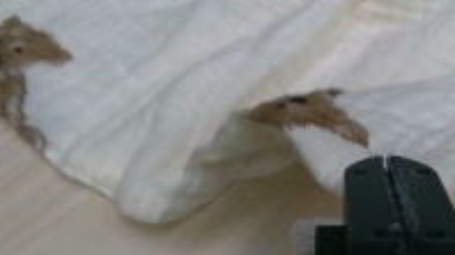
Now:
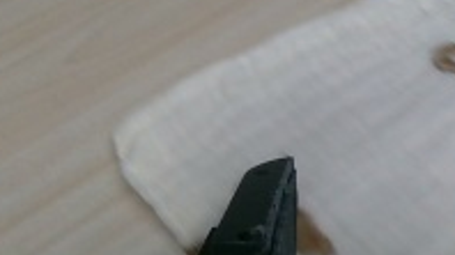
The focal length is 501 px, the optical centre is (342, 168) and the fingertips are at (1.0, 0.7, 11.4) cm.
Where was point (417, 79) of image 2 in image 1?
out of view
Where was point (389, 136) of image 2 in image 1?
out of view
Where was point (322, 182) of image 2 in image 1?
[67, 17]
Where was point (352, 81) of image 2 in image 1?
out of view
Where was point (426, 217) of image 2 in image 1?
[145, 30]
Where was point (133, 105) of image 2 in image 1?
out of view
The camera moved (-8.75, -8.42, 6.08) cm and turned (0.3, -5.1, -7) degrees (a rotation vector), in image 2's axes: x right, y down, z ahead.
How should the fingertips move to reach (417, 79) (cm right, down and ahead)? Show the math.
Same point in image 1: out of view, so can't triangulate
Estimated depth: about 19.6 cm
Right of the camera = (x - centre x) * depth / focal length = (417 - 342) * 19.6 / 501 = 2.9 cm
Down from the camera = (y - centre y) * depth / focal length = (79 - 168) * 19.6 / 501 = -3.5 cm
Offset = (right, down, depth) - fingertips = (2.9, -3.5, 19.6) - (1.0, 0.7, 11.4) = (1.9, -4.2, 8.2) cm
Between the fingers? no
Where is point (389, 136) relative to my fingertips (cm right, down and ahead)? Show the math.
Same point in image 1: out of view, so can't triangulate
Estimated depth: about 18.2 cm
Right of the camera = (x - centre x) * depth / focal length = (389 - 342) * 18.2 / 501 = 1.7 cm
Down from the camera = (y - centre y) * depth / focal length = (136 - 168) * 18.2 / 501 = -1.2 cm
Offset = (right, down, depth) - fingertips = (1.7, -1.2, 18.2) - (1.0, 0.7, 11.4) = (0.7, -1.9, 6.8) cm
Between the fingers? no
